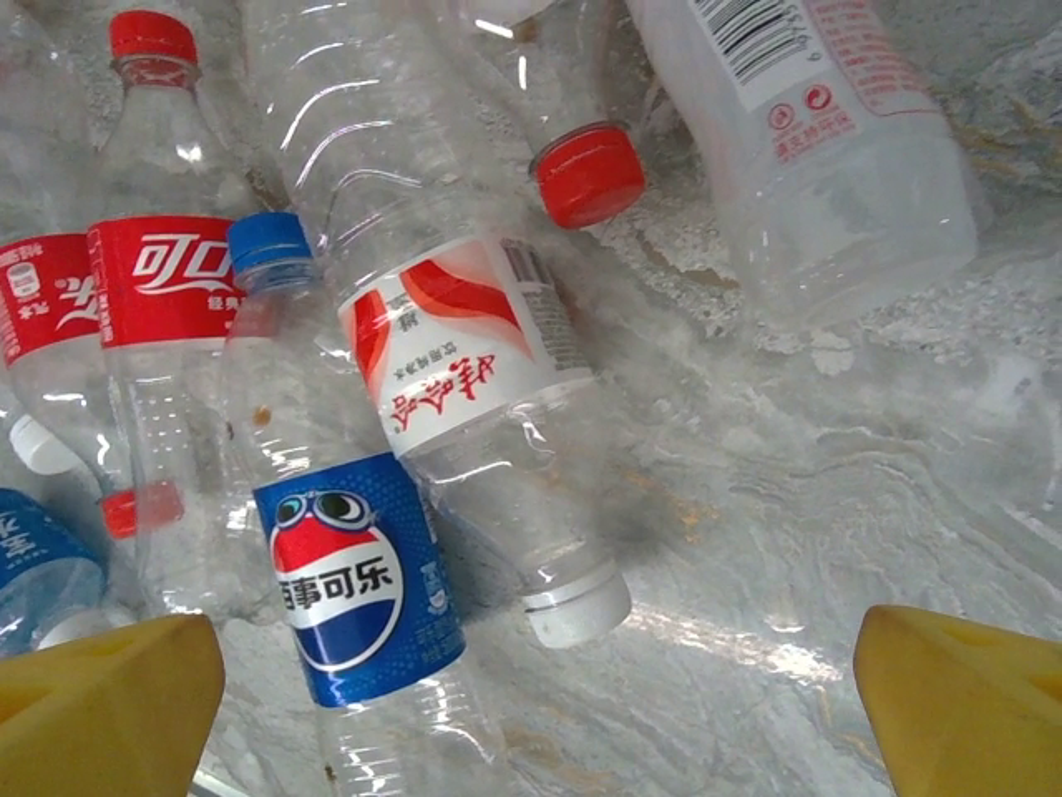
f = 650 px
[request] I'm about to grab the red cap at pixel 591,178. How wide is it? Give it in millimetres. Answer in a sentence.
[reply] A grasp on the red cap at pixel 591,178 requires a jaw opening of about 29 millimetres.
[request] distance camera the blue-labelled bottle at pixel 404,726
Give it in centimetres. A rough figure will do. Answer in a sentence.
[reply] The z-distance from the camera to the blue-labelled bottle at pixel 404,726 is 22 centimetres.
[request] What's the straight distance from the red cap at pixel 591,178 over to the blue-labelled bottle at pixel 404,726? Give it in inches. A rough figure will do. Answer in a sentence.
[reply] A straight line from the red cap at pixel 591,178 to the blue-labelled bottle at pixel 404,726 would be 7 inches long.
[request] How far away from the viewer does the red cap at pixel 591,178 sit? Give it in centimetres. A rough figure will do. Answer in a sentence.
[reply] The range from the camera to the red cap at pixel 591,178 is 18 centimetres.
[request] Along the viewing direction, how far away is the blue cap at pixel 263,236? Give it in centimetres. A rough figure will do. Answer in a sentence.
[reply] From the lens, the blue cap at pixel 263,236 is about 23 centimetres away.
